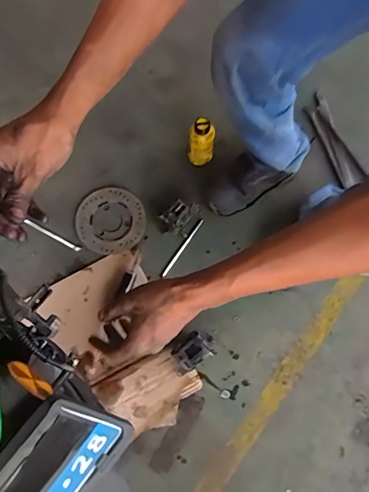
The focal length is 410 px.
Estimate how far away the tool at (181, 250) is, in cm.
101.1
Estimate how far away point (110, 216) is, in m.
1.03
